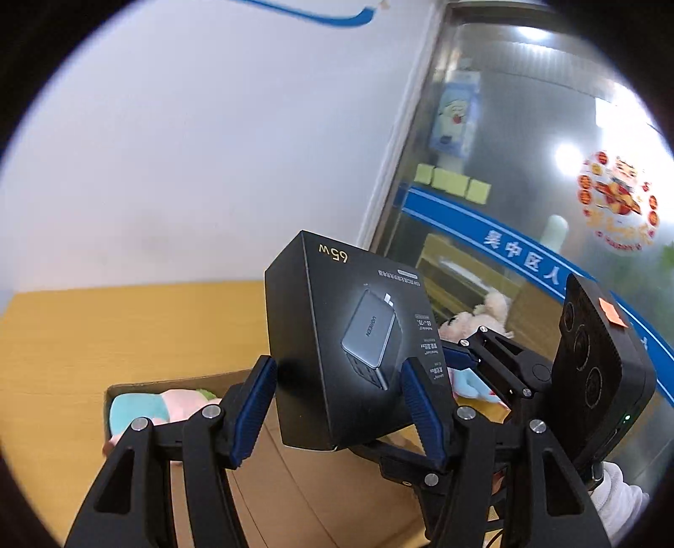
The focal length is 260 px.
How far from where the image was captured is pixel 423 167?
883 mm

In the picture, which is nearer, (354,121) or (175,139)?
(175,139)

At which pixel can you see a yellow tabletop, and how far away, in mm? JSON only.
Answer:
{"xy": [127, 329], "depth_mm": 431}

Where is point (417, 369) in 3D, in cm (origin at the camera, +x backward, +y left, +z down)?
(-11.0, -3.6, 3.5)

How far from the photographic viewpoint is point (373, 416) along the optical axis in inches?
4.21

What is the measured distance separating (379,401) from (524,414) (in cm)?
10.0

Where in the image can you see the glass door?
[527,190]

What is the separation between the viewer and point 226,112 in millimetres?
494

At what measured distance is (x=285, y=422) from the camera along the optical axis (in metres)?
0.116

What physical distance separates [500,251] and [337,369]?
79.4 cm

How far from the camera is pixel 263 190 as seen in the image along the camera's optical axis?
683 millimetres

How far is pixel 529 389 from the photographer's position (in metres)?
0.127

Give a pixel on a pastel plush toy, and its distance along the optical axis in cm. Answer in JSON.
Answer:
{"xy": [160, 409], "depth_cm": 24.7}

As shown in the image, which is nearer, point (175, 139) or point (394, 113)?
point (175, 139)

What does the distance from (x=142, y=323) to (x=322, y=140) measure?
27.81 inches

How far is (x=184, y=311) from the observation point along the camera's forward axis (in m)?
0.562

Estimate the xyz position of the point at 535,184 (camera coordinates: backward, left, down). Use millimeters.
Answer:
(-570, -604, -328)

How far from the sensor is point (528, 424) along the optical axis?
6.6cm

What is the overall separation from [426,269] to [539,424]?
91.5 centimetres

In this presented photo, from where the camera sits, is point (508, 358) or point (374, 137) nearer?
point (508, 358)
